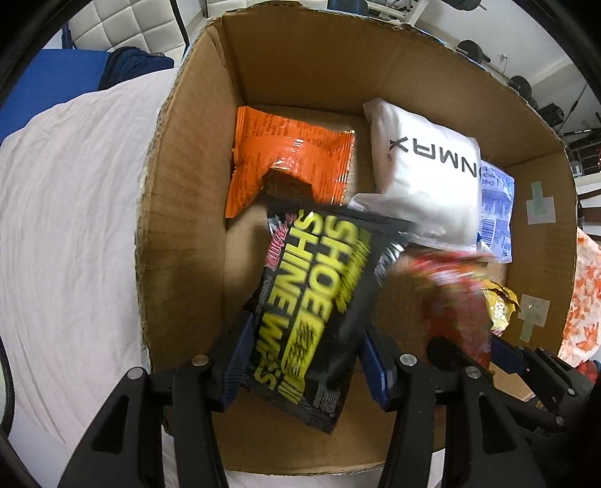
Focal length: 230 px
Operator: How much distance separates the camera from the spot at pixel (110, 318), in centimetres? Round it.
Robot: Estimated at 17 centimetres.
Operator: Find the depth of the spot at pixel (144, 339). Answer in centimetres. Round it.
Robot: Maybe 7 centimetres.
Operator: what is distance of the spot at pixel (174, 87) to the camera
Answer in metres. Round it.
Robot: Approximately 0.07 metres.
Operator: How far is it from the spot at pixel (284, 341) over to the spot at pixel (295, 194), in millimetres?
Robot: My estimate is 97 millimetres.
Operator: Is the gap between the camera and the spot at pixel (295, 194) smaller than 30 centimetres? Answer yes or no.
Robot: yes
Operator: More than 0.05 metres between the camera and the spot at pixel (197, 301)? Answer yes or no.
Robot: yes
